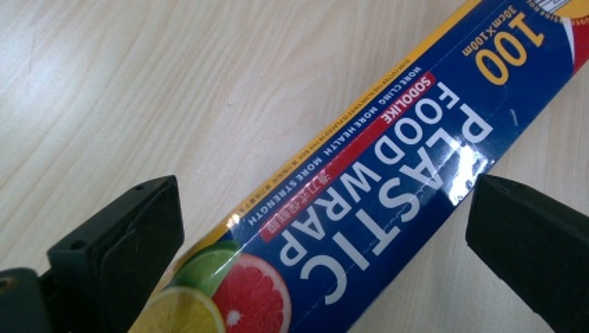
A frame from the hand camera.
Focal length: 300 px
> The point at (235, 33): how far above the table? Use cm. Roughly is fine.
The point at (235, 33) is 0 cm above the table.
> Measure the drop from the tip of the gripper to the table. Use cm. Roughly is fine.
The tool tip's height over the table is 4 cm.
